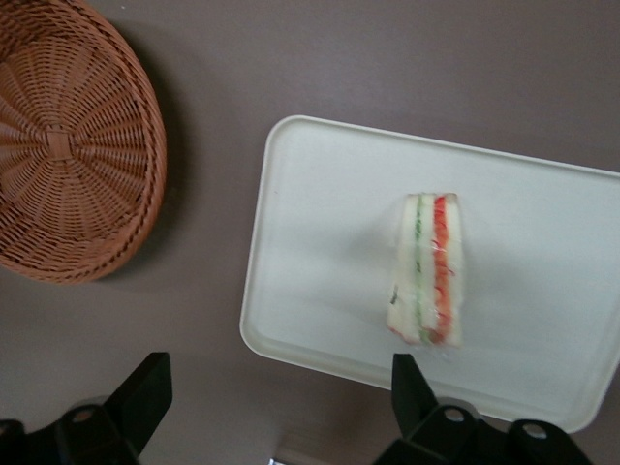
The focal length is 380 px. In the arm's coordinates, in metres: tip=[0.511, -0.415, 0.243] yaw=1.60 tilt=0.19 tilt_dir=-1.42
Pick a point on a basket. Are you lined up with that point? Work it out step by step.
Basket: at (69, 145)
Spot straight below the gripper: (341, 245)
Gap right in the picture: about -0.299 m
Gap up in the picture: about 0.108 m
Picture right, in the arm's axes = (cos(yaw), sin(yaw)) = (cos(1.60), sin(1.60)) = (-0.029, 1.000)
Picture up, in the arm's axes = (-sin(yaw), cos(yaw)) = (-1.000, -0.029)
Move = gap right * picture right + gap up * picture up = -0.299 * (-0.029, 1.000) + 0.108 * (-1.000, -0.029) = (-0.099, -0.302) m
Goal = tip + move = (0.511, -0.415) + (-0.099, -0.302) = (0.412, -0.717) m
Distance to move = sqrt((-0.099)^2 + (-0.302)^2) = 0.318 m
Lined up (within 0.02 m)? 0.318 >= 0.02, so no
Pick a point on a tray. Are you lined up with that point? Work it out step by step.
Tray: at (320, 252)
Spot straight below the gripper: (341, 245)
Gap right in the picture: about -0.022 m
Gap up in the picture: about -0.008 m
Picture right, in the arm's axes = (cos(yaw), sin(yaw)) = (cos(1.60), sin(1.60)) = (-0.029, 1.000)
Picture up, in the arm's axes = (-sin(yaw), cos(yaw)) = (-1.000, -0.029)
Move = gap right * picture right + gap up * picture up = -0.022 * (-0.029, 1.000) + (-0.008) * (-1.000, -0.029) = (0.009, -0.022) m
Goal = tip + move = (0.511, -0.415) + (0.009, -0.022) = (0.520, -0.437) m
Distance to move = sqrt(0.009^2 + (-0.022)^2) = 0.024 m
Lined up (within 0.02 m)? 0.024 >= 0.02, so no
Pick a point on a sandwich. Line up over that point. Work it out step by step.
Sandwich: at (429, 271)
Spot straight below the gripper: (341, 245)
Gap right in the picture: about 0.085 m
Gap up in the picture: about -0.014 m
Picture right, in the arm's axes = (cos(yaw), sin(yaw)) = (cos(1.60), sin(1.60)) = (-0.029, 1.000)
Picture up, in the arm's axes = (-sin(yaw), cos(yaw)) = (-1.000, -0.029)
Move = gap right * picture right + gap up * picture up = 0.085 * (-0.029, 1.000) + (-0.014) * (-1.000, -0.029) = (0.012, 0.085) m
Goal = tip + move = (0.511, -0.415) + (0.012, 0.085) = (0.523, -0.330) m
Distance to move = sqrt(0.012^2 + 0.085^2) = 0.086 m
Already lined up (within 0.02 m)? 0.086 >= 0.02, so no
